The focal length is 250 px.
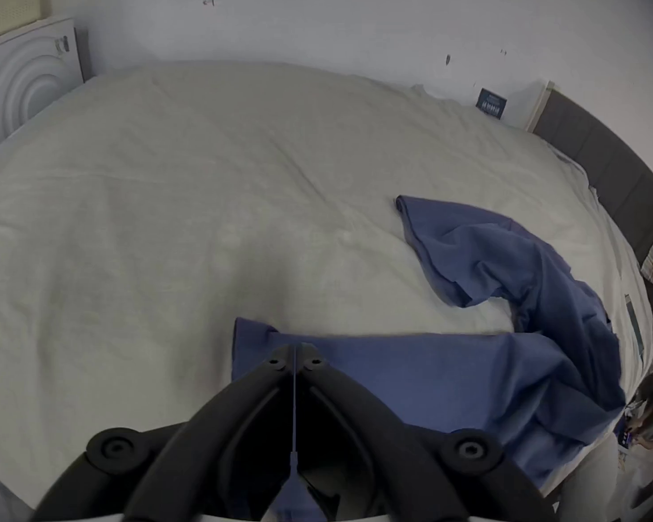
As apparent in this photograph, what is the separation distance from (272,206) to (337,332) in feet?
0.465

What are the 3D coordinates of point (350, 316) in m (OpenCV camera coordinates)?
(0.019, 0.045, 0.202)

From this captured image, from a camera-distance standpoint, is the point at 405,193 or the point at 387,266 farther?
the point at 405,193

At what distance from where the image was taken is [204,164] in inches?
10.64

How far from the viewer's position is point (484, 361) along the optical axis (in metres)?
0.190

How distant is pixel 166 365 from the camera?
0.146 metres

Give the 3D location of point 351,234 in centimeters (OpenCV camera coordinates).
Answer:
(2.6, -2.6, 25.2)

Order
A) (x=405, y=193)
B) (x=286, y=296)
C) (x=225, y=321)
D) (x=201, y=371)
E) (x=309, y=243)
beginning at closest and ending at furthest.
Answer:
(x=201, y=371) < (x=225, y=321) < (x=286, y=296) < (x=309, y=243) < (x=405, y=193)

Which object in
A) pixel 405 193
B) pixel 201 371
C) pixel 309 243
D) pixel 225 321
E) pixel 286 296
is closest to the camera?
pixel 201 371

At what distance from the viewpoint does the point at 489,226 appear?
0.269 metres

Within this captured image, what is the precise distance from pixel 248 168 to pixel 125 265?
0.179 m

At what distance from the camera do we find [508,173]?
1.516 ft

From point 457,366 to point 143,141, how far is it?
1.531ft

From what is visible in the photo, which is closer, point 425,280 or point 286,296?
point 286,296

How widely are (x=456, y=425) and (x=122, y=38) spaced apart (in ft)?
4.763

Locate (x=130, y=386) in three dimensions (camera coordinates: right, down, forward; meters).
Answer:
(-0.133, 0.095, 0.129)

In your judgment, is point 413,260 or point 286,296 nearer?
point 286,296

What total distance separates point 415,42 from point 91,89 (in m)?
1.175

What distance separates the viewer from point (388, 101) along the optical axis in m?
0.565

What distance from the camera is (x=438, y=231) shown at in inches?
10.64

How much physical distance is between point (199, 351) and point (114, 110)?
1.739 feet

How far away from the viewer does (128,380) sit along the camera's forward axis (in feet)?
0.429

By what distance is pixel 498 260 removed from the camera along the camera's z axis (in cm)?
24.8
